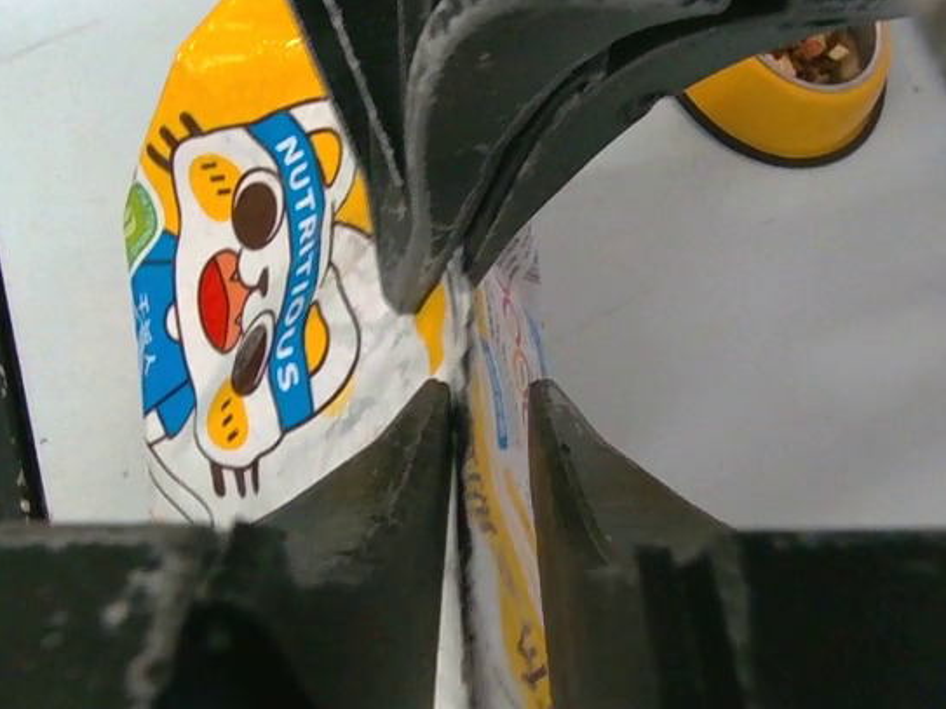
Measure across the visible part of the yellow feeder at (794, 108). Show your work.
True size ~ 13.3 cm
Edges: (709, 132), (885, 84)
Size in the image = sqrt((885 - 709)**2 + (132 - 84)**2) = 182 px
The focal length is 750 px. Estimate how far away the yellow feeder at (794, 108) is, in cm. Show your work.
Distance from the camera = focal length * true size / size in the image = 750 * 13.3 / 182 = 54.8 cm
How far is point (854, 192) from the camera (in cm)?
55.1
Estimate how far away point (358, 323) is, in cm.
19.0
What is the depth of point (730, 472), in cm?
45.7
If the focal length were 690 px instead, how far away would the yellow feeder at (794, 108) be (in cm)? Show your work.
Distance from the camera = focal length * true size / size in the image = 690 * 13.3 / 182 = 50.4 cm
